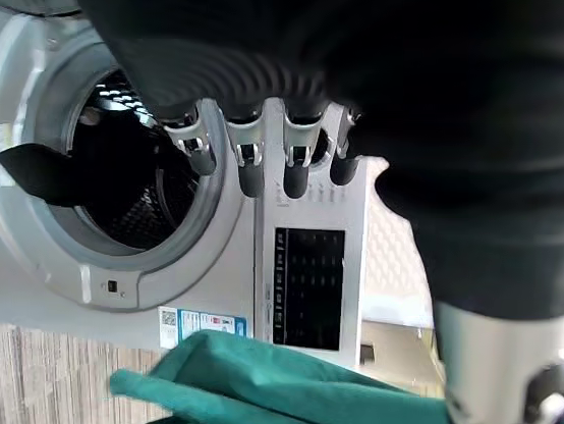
Of pixel 231,111 and pixel 21,31, the more distant from the viewpoint is pixel 21,31.
The nearer to the camera, of pixel 255,320 and pixel 65,398, is pixel 255,320.
By my estimate, pixel 1,116 is 472 millimeters from the camera.
Of pixel 57,396 and pixel 447,290, nearest the camera position is pixel 447,290.
The Euclidean distance from pixel 255,320 to pixel 57,396 measures 752 millimeters.
